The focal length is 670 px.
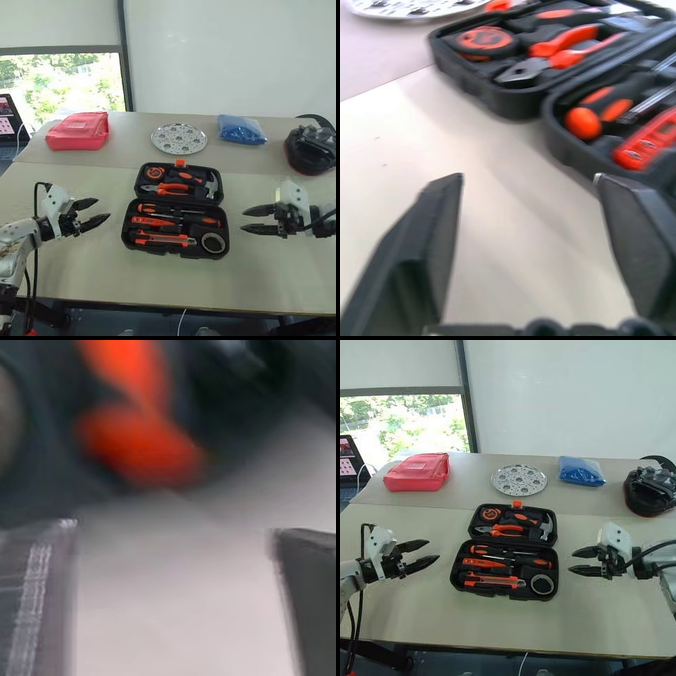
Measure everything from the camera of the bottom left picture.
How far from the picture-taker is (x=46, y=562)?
7.9 centimetres

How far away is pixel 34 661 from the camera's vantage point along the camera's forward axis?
0.064 meters

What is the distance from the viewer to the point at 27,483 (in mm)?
153

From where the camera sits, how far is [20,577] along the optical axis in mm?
76
